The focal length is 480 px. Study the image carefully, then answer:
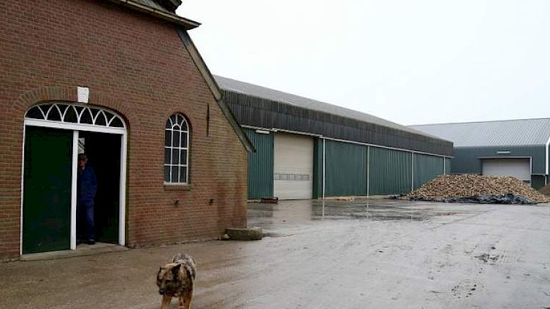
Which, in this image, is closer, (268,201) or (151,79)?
(151,79)

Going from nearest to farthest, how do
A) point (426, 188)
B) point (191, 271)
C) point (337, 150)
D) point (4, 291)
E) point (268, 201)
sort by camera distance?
point (191, 271) → point (4, 291) → point (268, 201) → point (337, 150) → point (426, 188)

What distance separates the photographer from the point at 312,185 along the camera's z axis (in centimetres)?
3282

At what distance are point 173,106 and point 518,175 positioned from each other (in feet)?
177

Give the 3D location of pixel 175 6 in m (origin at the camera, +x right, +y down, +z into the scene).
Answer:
(-2.34, -3.47, 11.30)

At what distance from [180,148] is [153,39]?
8.28 feet

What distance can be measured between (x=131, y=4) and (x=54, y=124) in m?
2.95

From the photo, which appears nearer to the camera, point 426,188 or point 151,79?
point 151,79

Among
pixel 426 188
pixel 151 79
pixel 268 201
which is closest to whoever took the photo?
pixel 151 79

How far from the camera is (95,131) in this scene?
939 cm

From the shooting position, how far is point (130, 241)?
981 centimetres

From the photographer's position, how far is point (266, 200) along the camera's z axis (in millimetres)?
26940

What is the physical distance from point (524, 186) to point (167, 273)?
41.8 metres

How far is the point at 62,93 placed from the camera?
8.66 meters

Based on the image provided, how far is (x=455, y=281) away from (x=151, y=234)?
20.1ft

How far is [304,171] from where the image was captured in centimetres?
3209

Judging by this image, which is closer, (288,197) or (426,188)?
(288,197)

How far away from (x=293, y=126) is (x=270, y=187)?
14.6ft

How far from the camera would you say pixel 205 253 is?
973 centimetres

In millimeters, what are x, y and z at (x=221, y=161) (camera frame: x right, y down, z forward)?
(-1375, 191, 12268)

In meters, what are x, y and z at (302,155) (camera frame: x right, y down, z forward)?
(1.84, 0.06, 31.97)

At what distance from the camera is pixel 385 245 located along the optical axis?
1157 centimetres

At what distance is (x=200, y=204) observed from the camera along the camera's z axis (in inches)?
454
